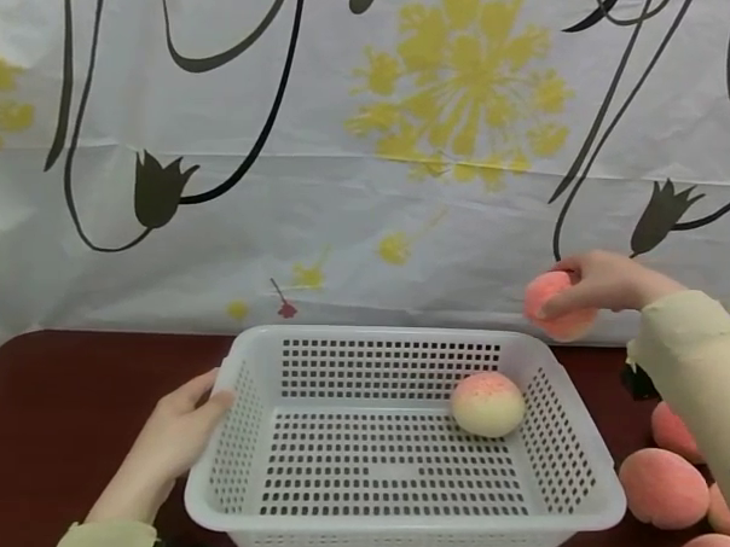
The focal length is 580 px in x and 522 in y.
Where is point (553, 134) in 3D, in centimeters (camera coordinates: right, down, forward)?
(21.2, -17.5, 62.7)

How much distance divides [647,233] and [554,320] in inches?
9.16

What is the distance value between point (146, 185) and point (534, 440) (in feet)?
1.69

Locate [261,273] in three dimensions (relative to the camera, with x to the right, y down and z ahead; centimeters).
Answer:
(-13.0, -0.2, 73.5)

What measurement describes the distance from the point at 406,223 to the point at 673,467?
392 millimetres

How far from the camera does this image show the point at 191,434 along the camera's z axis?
48.7 centimetres

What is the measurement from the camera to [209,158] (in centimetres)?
62.6

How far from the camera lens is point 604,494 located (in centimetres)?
47.7

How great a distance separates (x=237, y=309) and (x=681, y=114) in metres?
0.59

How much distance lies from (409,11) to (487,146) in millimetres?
186

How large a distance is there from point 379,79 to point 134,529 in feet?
1.61

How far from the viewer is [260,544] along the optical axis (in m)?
0.49

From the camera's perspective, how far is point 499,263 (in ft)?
2.33

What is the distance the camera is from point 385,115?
62.7cm

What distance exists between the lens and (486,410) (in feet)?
2.02

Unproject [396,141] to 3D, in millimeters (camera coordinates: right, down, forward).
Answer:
(35, -168, 644)

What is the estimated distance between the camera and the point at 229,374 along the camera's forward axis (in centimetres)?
58.5

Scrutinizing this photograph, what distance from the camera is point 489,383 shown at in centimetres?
62.0
